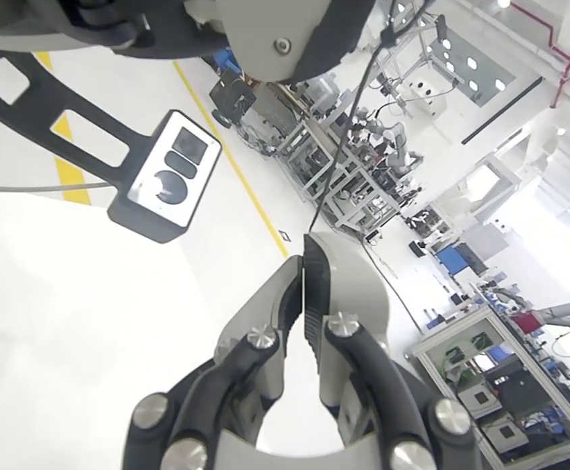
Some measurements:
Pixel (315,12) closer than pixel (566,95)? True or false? True
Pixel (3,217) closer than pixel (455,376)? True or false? True
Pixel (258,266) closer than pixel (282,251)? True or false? True
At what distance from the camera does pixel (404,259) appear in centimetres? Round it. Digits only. 542
